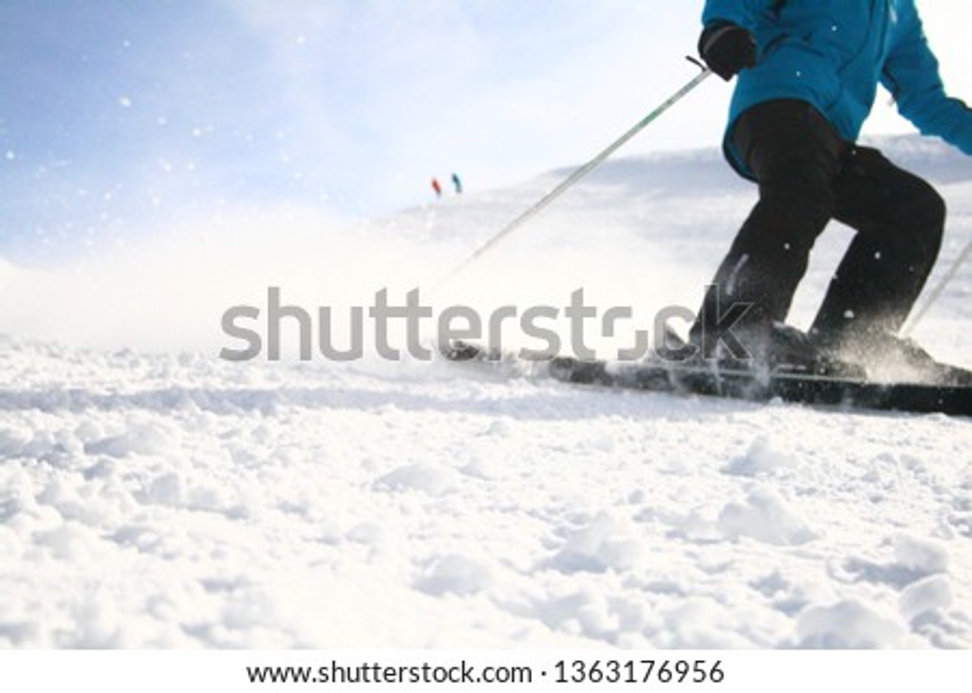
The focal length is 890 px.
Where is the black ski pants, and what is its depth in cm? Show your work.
Position in the image: (806, 210)
Edges: (744, 115), (901, 324)
Size in pixels = √((901 − 744)² + (324 − 115)²) = 261 px
Actual size ≈ 65.4 cm
Depth = focal length × actual size ÷ size in pixels = 890 × 65.4 ÷ 261 = 223.0 cm
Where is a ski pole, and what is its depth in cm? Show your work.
Position in the image: (575, 175)
Edges: (433, 290), (709, 70)
Size in pixels = √((709 − 433)² + (290 − 70)²) = 353 px
Actual size ≈ 102.1 cm
Depth = focal length × actual size ÷ size in pixels = 890 × 102.1 ÷ 353 = 257.4 cm
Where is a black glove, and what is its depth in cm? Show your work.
Position in the image: (726, 48)
Edges: (703, 31), (752, 65)
Size in pixels = √((752 − 703)² + (65 − 31)²) = 60 px
Actual size ≈ 13.8 cm
Depth = focal length × actual size ÷ size in pixels = 890 × 13.8 ÷ 60 = 204.7 cm
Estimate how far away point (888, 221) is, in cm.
228.4
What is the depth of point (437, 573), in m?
1.043
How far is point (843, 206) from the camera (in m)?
2.338
